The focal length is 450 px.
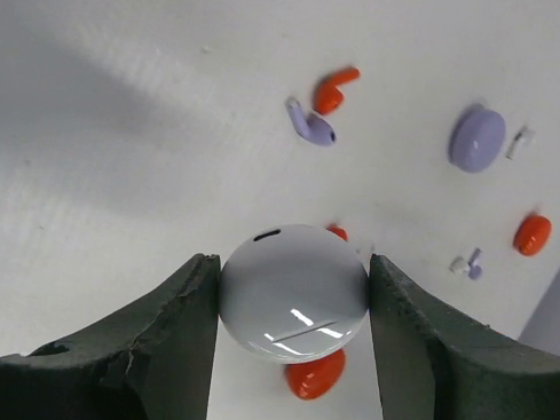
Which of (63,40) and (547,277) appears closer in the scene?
(63,40)

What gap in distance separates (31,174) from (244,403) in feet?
0.73

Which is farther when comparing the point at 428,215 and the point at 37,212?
the point at 428,215

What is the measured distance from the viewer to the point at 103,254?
0.670 feet

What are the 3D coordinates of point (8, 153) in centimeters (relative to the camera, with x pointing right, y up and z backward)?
(-9.8, 2.0, -16.4)

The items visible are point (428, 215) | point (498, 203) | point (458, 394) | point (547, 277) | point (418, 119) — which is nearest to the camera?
point (458, 394)

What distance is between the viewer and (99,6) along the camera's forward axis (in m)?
0.16

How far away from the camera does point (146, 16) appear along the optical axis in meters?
0.17

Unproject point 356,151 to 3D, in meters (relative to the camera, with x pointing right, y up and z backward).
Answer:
(0.047, 0.036, -0.275)

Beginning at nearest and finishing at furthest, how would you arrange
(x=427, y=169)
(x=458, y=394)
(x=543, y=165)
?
(x=458, y=394)
(x=427, y=169)
(x=543, y=165)

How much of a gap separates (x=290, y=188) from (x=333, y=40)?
8.2 centimetres

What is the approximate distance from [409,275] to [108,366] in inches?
13.78

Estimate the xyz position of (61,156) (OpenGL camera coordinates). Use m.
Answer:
(-0.084, 0.021, -0.175)

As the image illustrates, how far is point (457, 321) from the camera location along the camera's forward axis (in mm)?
88

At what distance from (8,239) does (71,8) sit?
90 mm

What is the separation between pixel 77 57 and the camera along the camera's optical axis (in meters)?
0.16

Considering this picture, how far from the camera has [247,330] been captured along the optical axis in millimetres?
138

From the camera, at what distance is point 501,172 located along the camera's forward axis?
0.41 metres

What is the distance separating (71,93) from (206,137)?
61mm

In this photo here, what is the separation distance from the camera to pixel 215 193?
0.742ft

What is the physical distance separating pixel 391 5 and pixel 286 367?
250mm

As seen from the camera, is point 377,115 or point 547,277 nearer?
point 377,115

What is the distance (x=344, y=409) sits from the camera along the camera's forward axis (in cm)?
42.1
